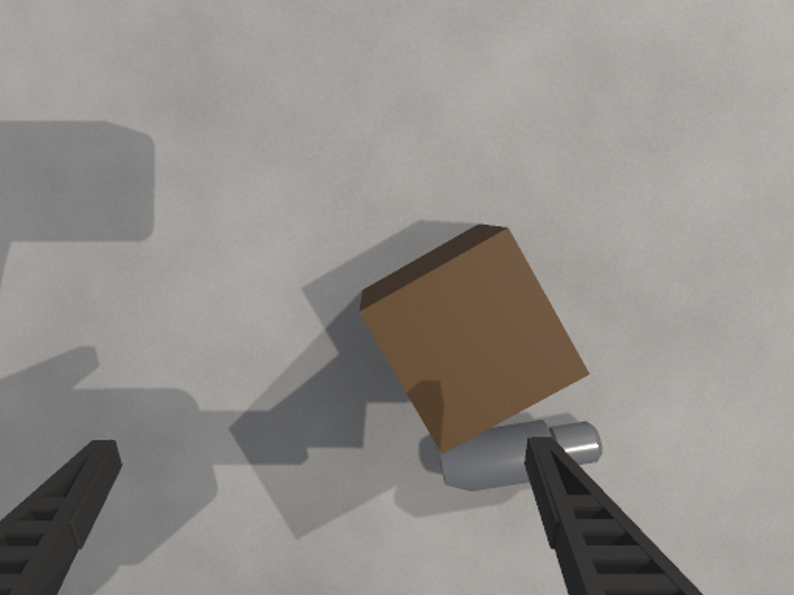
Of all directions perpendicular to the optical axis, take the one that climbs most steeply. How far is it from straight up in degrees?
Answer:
81 deg
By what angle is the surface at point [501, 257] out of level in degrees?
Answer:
0 deg
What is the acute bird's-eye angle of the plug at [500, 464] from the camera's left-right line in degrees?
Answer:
10 deg
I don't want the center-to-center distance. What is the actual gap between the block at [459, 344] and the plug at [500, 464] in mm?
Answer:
11 mm
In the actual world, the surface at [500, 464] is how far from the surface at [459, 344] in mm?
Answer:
48 mm
